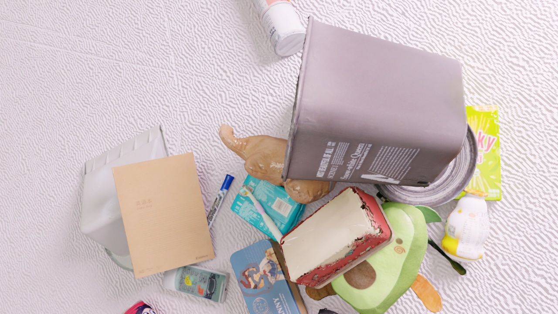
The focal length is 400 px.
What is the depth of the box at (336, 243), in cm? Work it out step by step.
Edge pixels: (287, 272), (382, 208)
Physical span ≈ 17.4 cm
Apparent span = √((382 - 287)² + (272 - 208)²) = 115 px
Distance = focal length × physical span / apparent span = 400 × 17.4 / 115 = 60.5 cm
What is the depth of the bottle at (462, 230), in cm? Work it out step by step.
Edge pixels: (476, 190), (458, 261)
Physical span ≈ 11.2 cm
Apparent span = √((476 - 458)² + (261 - 190)²) = 73 px
Distance = focal length × physical span / apparent span = 400 × 11.2 / 73 = 61.4 cm
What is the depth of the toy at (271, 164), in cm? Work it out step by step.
Edge pixels: (219, 127), (331, 191)
Physical span ≈ 22.7 cm
Apparent span = √((331 - 219)² + (191 - 127)²) = 129 px
Distance = focal length × physical span / apparent span = 400 × 22.7 / 129 = 70.4 cm
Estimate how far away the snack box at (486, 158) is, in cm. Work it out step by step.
Edge pixels: (482, 105), (485, 199)
Physical span ≈ 15.5 cm
Apparent span = √((485 - 482)² + (199 - 105)²) = 94 px
Distance = focal length × physical span / apparent span = 400 × 15.5 / 94 = 66.0 cm
